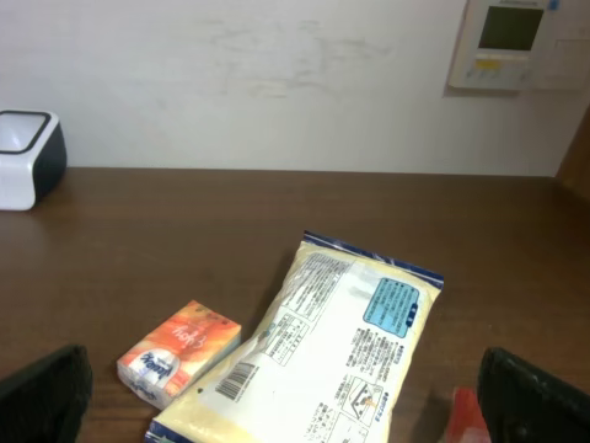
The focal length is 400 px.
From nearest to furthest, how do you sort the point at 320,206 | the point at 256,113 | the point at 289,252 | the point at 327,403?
the point at 327,403 < the point at 289,252 < the point at 320,206 < the point at 256,113

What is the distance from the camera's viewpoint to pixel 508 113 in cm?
62.4

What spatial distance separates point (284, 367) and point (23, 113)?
0.482 meters

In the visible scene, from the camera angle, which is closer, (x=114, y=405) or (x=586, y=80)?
(x=114, y=405)

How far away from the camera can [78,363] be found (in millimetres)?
88

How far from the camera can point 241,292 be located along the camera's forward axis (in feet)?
1.224

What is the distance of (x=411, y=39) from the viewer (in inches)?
21.72

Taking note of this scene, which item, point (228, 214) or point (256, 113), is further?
point (256, 113)

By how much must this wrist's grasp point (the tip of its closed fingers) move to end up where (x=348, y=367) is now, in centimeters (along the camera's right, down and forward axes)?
(3.9, 6.3, 17.3)

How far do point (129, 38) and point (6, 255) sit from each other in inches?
12.10

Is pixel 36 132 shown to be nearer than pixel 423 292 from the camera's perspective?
No

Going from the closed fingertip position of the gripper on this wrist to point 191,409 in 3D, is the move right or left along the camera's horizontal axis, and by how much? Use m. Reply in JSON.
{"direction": "left", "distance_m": 0.058}

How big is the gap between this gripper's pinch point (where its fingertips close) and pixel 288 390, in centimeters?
16.7

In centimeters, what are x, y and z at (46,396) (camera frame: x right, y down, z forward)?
(-4.9, 3.4, 7.6)

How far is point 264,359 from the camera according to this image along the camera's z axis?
26.1 cm

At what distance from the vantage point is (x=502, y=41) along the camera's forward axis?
560 millimetres

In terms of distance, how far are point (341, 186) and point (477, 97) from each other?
0.246 metres

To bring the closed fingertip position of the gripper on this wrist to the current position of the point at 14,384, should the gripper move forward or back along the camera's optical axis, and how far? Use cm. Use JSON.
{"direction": "back", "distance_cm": 2.6}

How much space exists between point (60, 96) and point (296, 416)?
527mm

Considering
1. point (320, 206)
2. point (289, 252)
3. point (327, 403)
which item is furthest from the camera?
point (320, 206)

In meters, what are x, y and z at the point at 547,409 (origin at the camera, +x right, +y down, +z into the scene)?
(0.045, 0.034, 0.072)

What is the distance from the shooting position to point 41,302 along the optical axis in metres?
0.339

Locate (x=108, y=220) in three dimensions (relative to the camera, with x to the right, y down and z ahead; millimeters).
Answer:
(-219, -1, 462)

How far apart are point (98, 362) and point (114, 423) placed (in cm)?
5.5

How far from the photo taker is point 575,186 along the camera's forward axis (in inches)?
25.77

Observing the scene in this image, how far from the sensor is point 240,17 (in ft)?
1.684

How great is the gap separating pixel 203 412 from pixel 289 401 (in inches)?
2.01
